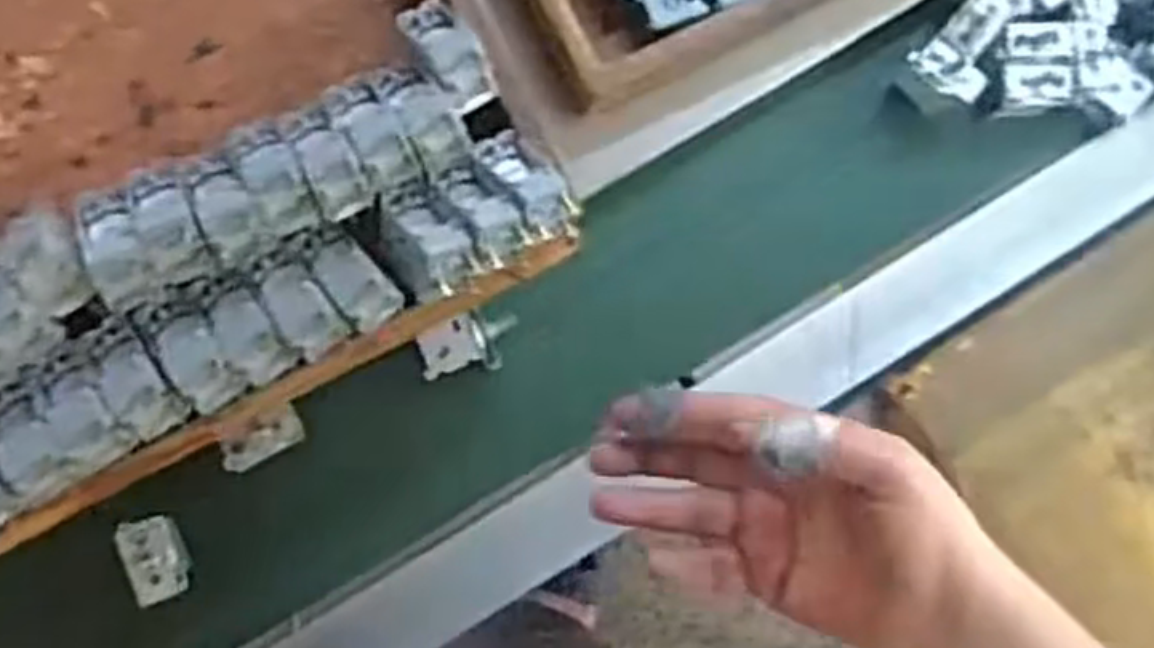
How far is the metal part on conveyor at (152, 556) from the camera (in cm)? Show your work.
Opposite edges: (138, 519), (169, 602)
Physical size ~ 4.5 cm
Size in the image = sqrt((169 - 138)**2 + (602 - 519)**2) = 89 px
Focal length ~ 1160 px
Distance = focal length * physical size / size in the image = 1160 * 4.5 / 89 = 58.7 cm
